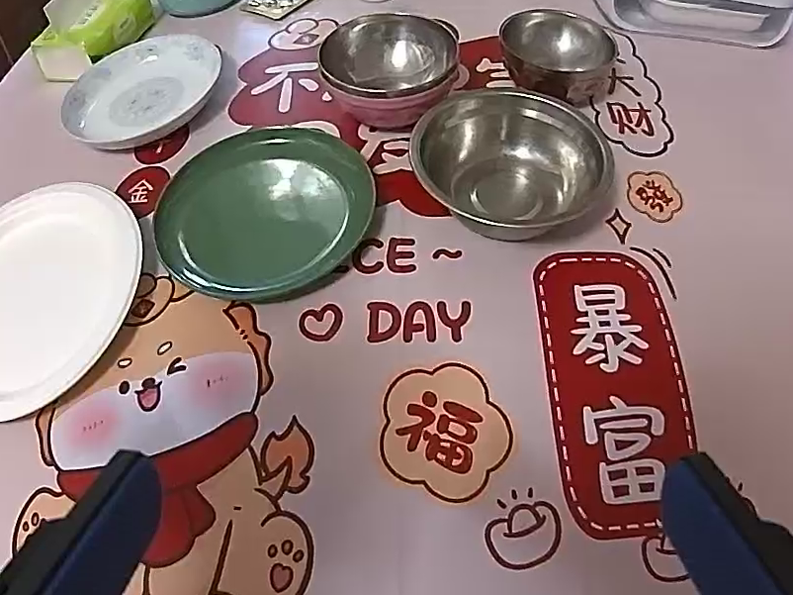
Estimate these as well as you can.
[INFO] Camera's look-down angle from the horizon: 56°
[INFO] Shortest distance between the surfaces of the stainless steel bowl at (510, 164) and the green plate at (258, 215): 1.4 inches
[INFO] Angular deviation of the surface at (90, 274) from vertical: 83°
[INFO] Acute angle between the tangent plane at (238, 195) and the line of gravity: 81°
